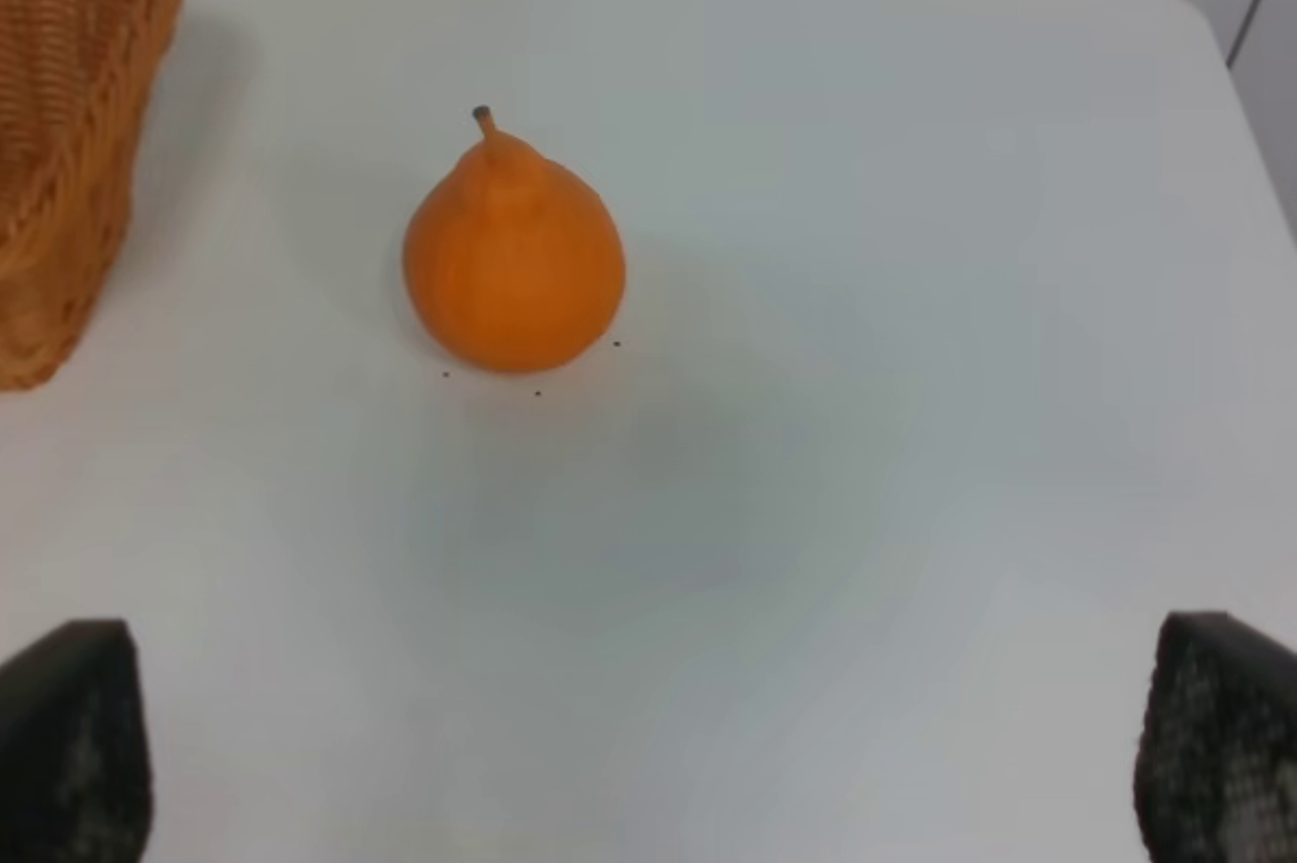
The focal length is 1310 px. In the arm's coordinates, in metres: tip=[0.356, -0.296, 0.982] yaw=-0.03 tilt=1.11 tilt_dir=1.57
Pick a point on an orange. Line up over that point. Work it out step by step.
Orange: pixel (515, 262)
Spot straight below the gripper: below the picture
Gap right in the picture ≈ -0.041 m
Gap up in the picture ≈ 0.268 m
Picture right, in the arm's axes = (cos(yaw), sin(yaw)) = (cos(-0.03), sin(-0.03)) = (1.000, -0.030)
Picture up, in the arm's axes = (-sin(yaw), cos(yaw)) = (0.030, 1.000)
Move = gap right × picture right + gap up × picture up = -0.041 × (1.000, -0.030) + 0.268 × (0.030, 1.000) = (-0.033, 0.269) m
New position = tip + move = (0.356, -0.296) + (-0.033, 0.269) = (0.323, -0.027) m
Distance to move = √((-0.033)² + 0.269²) = 0.271 m
Lined up before the move (within 0.02 m)? 0.271 ≥ 0.02, so no
